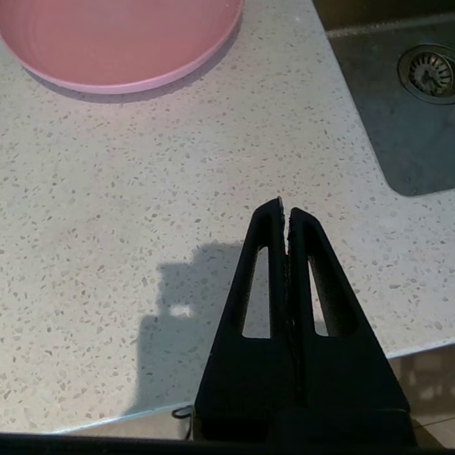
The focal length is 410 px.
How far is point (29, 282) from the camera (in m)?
0.264
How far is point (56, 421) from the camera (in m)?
0.232
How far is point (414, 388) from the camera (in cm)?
99.4
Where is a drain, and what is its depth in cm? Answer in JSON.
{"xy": [433, 67], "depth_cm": 63.2}
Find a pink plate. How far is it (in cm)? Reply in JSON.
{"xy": [104, 46], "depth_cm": 34.4}
